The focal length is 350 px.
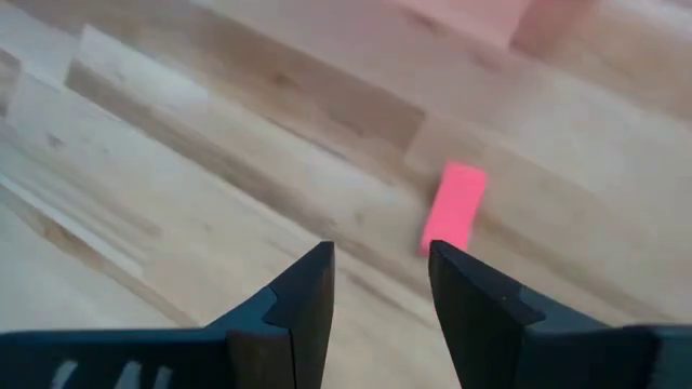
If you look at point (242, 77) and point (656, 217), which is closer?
point (656, 217)

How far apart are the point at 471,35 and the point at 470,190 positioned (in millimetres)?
78

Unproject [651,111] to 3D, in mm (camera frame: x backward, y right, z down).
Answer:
(-158, 137, -38)

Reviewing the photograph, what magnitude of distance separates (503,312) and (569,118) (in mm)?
140

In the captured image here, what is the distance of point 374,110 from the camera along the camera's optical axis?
18.7cm

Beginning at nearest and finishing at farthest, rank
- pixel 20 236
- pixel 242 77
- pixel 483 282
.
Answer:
pixel 483 282 → pixel 242 77 → pixel 20 236

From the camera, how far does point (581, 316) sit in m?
0.06

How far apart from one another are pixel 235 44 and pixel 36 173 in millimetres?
174

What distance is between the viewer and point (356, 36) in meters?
0.19

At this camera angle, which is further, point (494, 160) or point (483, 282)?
point (494, 160)

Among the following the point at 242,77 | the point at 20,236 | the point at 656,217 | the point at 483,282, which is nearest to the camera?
the point at 483,282

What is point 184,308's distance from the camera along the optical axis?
0.713 ft

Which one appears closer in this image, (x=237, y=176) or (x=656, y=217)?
(x=656, y=217)

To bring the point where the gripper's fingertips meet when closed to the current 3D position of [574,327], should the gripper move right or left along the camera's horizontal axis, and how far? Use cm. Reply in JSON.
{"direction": "right", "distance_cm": 2.6}

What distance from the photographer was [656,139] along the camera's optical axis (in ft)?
0.52

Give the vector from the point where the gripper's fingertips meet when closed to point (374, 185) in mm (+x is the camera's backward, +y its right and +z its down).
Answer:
(-79, 1, -24)

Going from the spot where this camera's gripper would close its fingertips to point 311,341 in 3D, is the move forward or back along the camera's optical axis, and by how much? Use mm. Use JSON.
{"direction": "back", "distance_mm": 36}

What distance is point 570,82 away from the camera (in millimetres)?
165

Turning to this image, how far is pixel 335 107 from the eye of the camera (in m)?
0.19

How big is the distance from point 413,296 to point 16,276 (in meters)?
0.28

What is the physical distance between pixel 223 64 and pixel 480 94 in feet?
0.48

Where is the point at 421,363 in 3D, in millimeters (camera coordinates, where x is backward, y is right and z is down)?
(-186, 37, 89)

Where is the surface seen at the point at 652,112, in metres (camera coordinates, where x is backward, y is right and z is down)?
(-0.158, 0.137, -0.038)

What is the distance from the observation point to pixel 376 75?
186 millimetres

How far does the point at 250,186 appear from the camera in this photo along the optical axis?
0.20 metres

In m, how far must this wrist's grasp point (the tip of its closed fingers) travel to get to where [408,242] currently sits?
0.08
